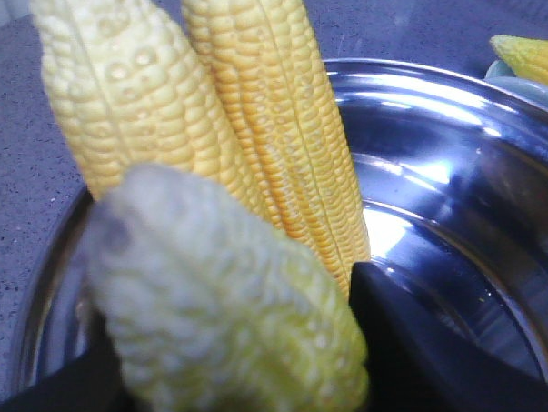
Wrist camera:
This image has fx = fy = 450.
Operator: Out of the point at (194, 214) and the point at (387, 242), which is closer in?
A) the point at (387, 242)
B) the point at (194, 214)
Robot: B) the point at (194, 214)
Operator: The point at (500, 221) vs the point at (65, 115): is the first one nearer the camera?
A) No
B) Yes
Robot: A) No
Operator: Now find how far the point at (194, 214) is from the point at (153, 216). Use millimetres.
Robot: 6 mm
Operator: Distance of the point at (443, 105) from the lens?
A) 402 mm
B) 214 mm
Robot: B) 214 mm
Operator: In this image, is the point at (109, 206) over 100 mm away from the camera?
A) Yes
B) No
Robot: B) No
